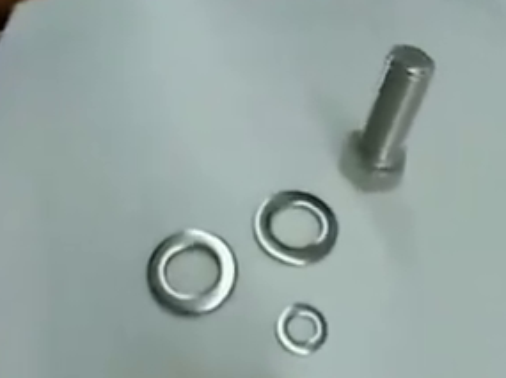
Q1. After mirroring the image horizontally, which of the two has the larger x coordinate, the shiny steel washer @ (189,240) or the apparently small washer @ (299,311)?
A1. the shiny steel washer

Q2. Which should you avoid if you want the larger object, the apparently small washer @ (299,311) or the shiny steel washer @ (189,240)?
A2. the apparently small washer

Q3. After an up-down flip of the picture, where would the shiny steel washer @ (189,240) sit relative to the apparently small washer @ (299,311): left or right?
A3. left

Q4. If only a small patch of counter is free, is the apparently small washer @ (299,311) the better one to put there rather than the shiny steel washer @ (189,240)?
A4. yes

